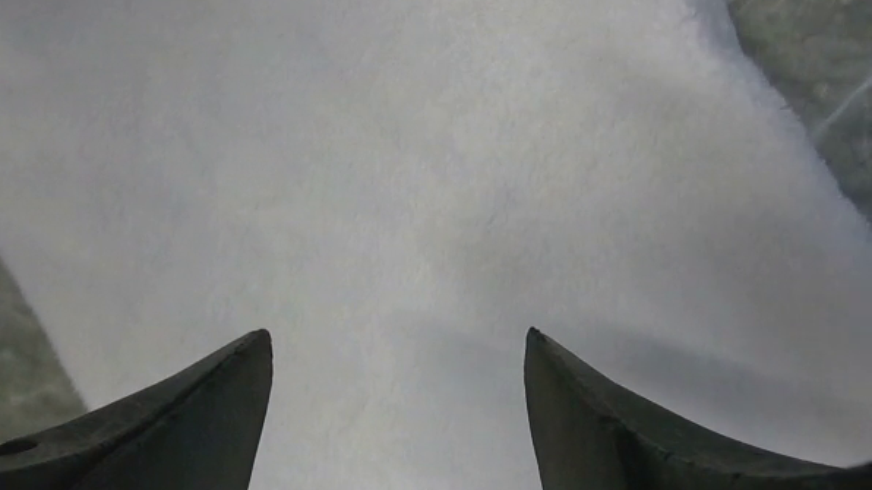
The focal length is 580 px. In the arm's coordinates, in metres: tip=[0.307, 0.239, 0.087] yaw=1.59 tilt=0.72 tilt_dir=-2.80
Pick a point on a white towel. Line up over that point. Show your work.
White towel: at (389, 148)
Where the gripper would land: (459, 286)
Gap right in the picture ≈ -0.027 m
Gap up in the picture ≈ 0.053 m
Picture right, in the arm's axes = (cos(yaw), sin(yaw)) = (cos(1.59), sin(1.59)) = (-0.019, 1.000)
Picture up, in the arm's axes = (-sin(yaw), cos(yaw)) = (-1.000, -0.019)
Move = gap right × picture right + gap up × picture up = -0.027 × (-0.019, 1.000) + 0.053 × (-1.000, -0.019) = (-0.052, -0.028) m
New position = tip + move = (0.307, 0.239) + (-0.052, -0.028) = (0.255, 0.211) m
Length of the move = √((-0.052)² + (-0.028)²) = 0.059 m
Lined up to begin with (within 0.02 m)? 0.059 ≥ 0.02, so no
